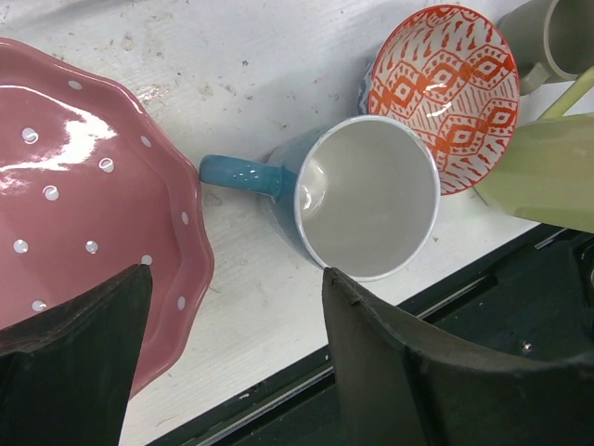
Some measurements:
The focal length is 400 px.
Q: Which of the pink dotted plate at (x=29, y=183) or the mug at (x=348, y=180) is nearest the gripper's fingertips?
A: the pink dotted plate
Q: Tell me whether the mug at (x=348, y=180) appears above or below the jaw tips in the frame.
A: above
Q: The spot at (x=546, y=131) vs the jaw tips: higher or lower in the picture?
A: higher
